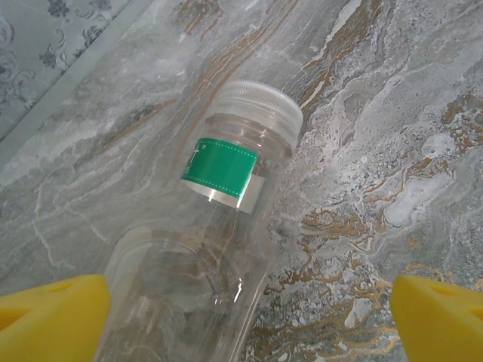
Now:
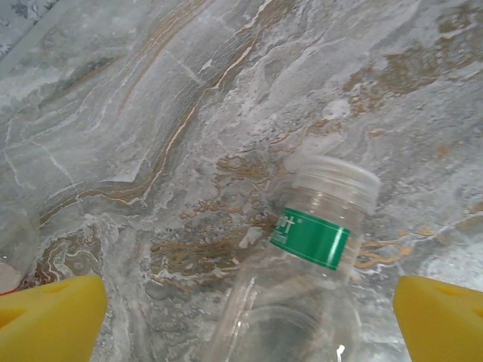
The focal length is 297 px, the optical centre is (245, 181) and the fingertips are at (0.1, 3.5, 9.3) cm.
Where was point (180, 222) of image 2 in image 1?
[265, 300]
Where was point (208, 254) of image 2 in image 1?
[306, 339]
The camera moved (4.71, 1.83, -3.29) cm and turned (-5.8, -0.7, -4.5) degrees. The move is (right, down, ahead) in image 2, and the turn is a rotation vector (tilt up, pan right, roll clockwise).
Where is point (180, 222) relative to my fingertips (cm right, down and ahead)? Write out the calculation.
In image 1: (265, 300)
Lens distortion: small
Without the rotation = (265, 300) rotated by (5.8, 0.7, 4.5) degrees = (260, 268)
Shift in x = 260 - 180 = 80 px
Pixels from centre = 260 - 245 = 15 px
Depth = (focal length * move right - pixels from centre * move ahead) / shift = (297 * 4.71 - 15 * (-3.29)) / 80 = (1398.87 - (-49.35)) / 80 = 1448.22 / 80 = 18.1 cm
Right of the camera = (x - centre x) * depth / focal length = (180 - 245) * 18.1 / 297 = -4.0 cm
Down from the camera = (y - centre y) * depth / focal length = (222 - 181) * 18.1 / 297 = 2.5 cm
Offset = (right, down, depth) - fingertips = (-4.0, 2.5, 18.1) - (0.1, 3.5, 9.3) = (-4.1, -1.0, 8.8) cm
Between the fingers? no
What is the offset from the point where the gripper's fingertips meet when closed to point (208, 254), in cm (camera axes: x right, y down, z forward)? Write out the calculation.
In image 1: (306, 339)
Lens distortion: small
Without the rotation = (306, 339) rotated by (5.8, 0.7, 4.5) degrees = (296, 307)
Shift in x = 296 - 208 = 88 px
Pixels from centre = 296 - 245 = 51 px
Depth = (focal length * move right - pixels from centre * move ahead) / shift = (297 * 4.71 - 51 * (-3.29)) / 88 = (1398.87 - (-167.79)) / 88 = 1566.66 / 88 = 17.8 cm
Right of the camera = (x - centre x) * depth / focal length = (208 - 245) * 17.8 / 297 = -2.2 cm
Down from the camera = (y - centre y) * depth / focal length = (254 - 181) * 17.8 / 297 = 4.4 cm
Offset = (right, down, depth) - fingertips = (-2.2, 4.4, 17.8) - (0.1, 3.5, 9.3) = (-2.3, 0.9, 8.5) cm
Between the fingers? no
